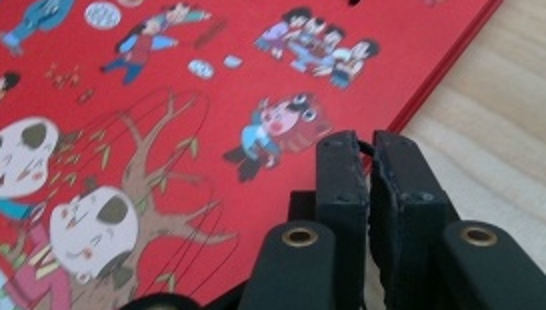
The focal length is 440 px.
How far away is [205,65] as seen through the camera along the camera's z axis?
12.7 cm

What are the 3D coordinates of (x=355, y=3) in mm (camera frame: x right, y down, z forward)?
(25, -46, 127)

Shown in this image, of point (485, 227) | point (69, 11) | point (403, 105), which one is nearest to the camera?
point (485, 227)

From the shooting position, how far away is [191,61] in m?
0.130

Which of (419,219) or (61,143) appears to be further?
(61,143)

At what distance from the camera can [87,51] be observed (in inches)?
5.74

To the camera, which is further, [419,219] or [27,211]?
[27,211]

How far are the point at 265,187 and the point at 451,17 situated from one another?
7.4 cm

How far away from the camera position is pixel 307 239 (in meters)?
0.068

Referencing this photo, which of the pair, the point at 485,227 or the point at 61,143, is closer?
the point at 485,227

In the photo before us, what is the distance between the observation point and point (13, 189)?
0.114m

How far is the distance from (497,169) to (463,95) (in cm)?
2.6

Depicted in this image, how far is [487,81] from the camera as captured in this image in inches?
4.87

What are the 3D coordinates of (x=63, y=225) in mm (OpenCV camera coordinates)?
(-47, 16, 105)

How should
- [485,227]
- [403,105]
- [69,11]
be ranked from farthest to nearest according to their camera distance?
[69,11] → [403,105] → [485,227]

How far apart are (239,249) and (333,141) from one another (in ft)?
0.098

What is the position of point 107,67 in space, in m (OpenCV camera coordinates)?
(-0.050, -0.027, 0.138)

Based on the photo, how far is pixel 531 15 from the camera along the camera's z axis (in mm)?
131

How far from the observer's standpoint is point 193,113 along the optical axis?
115mm

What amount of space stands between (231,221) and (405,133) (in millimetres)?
53

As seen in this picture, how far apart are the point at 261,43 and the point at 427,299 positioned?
0.279ft

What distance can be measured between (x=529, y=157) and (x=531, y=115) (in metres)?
0.014

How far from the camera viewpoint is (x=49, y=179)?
0.113m
